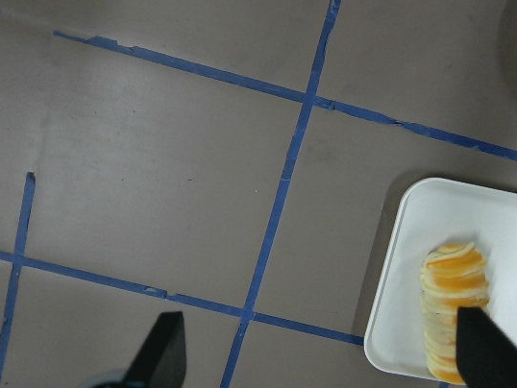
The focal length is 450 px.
Operator: Is the bread at pixel [454, 282] inside 20 cm of the manipulator's finger tips?
(A) No
(B) Yes
Robot: A
